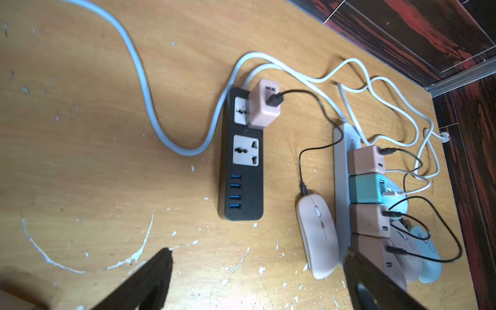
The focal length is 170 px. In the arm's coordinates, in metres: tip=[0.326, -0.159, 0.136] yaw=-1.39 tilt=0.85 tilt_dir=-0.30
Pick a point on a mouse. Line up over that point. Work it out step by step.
Mouse: pixel (316, 233)
Spot straight below the gripper: (203, 229)
Offset right in the image ≈ 0.156 m
Offset up in the image ≈ -0.011 m
Image right, in the arm's axes = (cos(yaw), sin(yaw)) = (cos(-1.39), sin(-1.39)) = (0.180, -0.984)
Image up, in the arm's axes = (-sin(yaw), cos(yaw)) = (0.984, 0.180)
Move = offset right × image right + offset up × image up = 0.156 × (0.180, -0.984) + (-0.011) × (0.984, 0.180) = (0.017, -0.155) m
Goal = tip + move = (0.326, -0.159) + (0.017, -0.155) = (0.343, -0.314) m
Distance to move = √(0.017² + (-0.155)²) = 0.156 m
Lined up already (within 0.02 m)? 0.156 ≥ 0.02, so no
